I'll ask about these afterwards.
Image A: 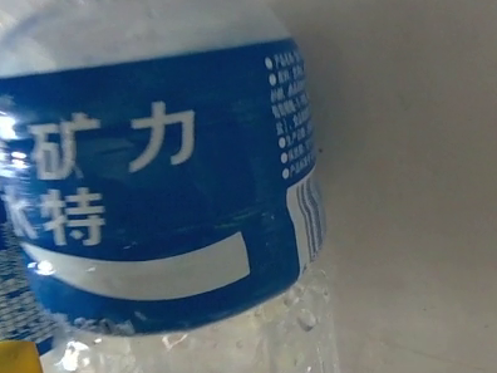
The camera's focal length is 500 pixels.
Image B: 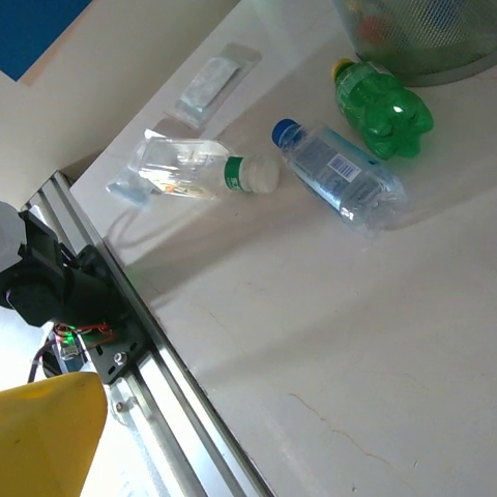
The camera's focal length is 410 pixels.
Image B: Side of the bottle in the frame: right.
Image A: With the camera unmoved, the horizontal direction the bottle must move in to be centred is right.
